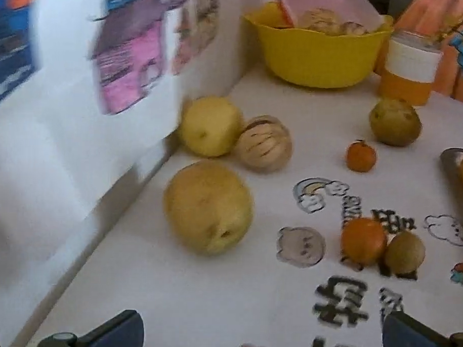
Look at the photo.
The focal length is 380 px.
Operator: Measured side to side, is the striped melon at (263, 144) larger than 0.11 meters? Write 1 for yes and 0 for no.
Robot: 0
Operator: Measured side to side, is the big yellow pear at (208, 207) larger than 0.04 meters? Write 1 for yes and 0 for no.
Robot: 1
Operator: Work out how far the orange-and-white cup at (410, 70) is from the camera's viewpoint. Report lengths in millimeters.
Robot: ~461 millimeters
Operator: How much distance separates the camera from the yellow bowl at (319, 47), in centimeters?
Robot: ~42.7 centimeters
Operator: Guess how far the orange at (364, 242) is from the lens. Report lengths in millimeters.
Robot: ~234 millimeters
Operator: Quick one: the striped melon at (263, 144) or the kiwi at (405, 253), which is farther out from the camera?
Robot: the striped melon
